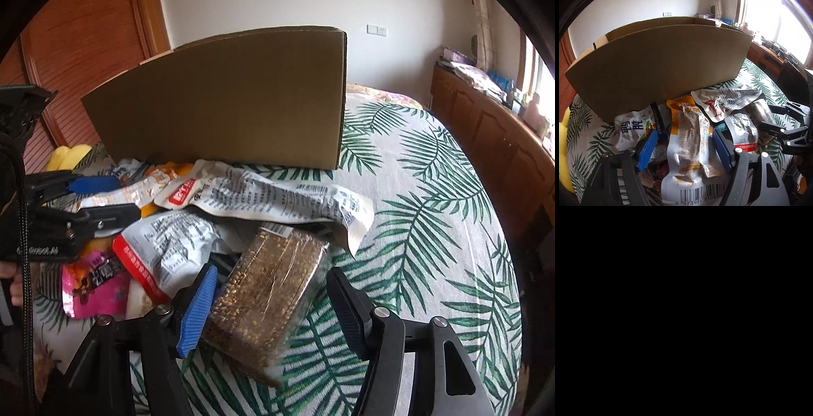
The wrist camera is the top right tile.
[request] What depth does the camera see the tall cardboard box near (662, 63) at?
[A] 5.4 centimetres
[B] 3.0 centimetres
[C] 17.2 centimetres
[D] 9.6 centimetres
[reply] [D]
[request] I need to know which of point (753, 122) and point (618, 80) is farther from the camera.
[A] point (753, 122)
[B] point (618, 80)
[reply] [A]
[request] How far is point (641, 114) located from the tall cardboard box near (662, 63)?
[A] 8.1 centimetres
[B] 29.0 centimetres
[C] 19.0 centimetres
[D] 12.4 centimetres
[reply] [A]
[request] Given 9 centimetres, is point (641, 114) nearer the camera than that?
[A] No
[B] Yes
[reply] [A]
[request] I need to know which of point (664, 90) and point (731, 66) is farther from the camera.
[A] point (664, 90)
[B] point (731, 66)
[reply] [B]
